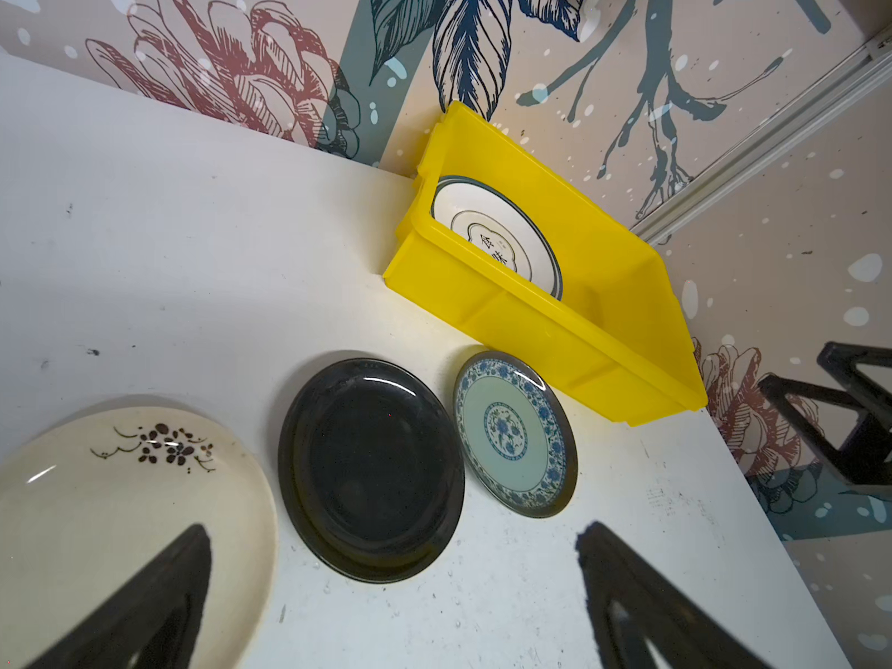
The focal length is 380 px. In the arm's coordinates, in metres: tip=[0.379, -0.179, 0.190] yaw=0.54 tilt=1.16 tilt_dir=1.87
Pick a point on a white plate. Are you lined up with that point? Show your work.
White plate: pixel (59, 526)
Going straight down, the gripper lands at: (248, 589)
Error right in the picture ≈ -0.101 m
Error up in the picture ≈ 0.024 m
Picture right, in the arm's axes = (cos(yaw), sin(yaw)) = (cos(0.54), sin(0.54)) = (0.858, 0.514)
Picture up, in the arm's axes = (-sin(yaw), cos(yaw)) = (-0.514, 0.858)
Move = error right * picture right + error up * picture up = -0.101 * (0.858, 0.514) + 0.024 * (-0.514, 0.858) = (-0.099, -0.031) m
Target = tip + move = (0.379, -0.179) + (-0.099, -0.031) = (0.280, -0.210) m
Length of the move = sqrt((-0.099)^2 + (-0.031)^2) = 0.104 m
Lined up (within 0.02 m)? 0.104 >= 0.02, so no
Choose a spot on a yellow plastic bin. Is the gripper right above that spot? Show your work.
Yellow plastic bin: pixel (605, 342)
Going straight down, the gripper lands at: (248, 589)
Error right in the picture ≈ 0.268 m
Error up in the picture ≈ 0.181 m
Picture right, in the arm's axes = (cos(yaw), sin(yaw)) = (cos(0.54), sin(0.54)) = (0.858, 0.514)
Picture up, in the arm's axes = (-sin(yaw), cos(yaw)) = (-0.514, 0.858)
Move = error right * picture right + error up * picture up = 0.268 * (0.858, 0.514) + 0.181 * (-0.514, 0.858) = (0.137, 0.293) m
Target = tip + move = (0.379, -0.179) + (0.137, 0.293) = (0.516, 0.114) m
Length of the move = sqrt(0.137^2 + 0.293^2) = 0.323 m
Lined up (within 0.02 m)? 0.323 >= 0.02, so no
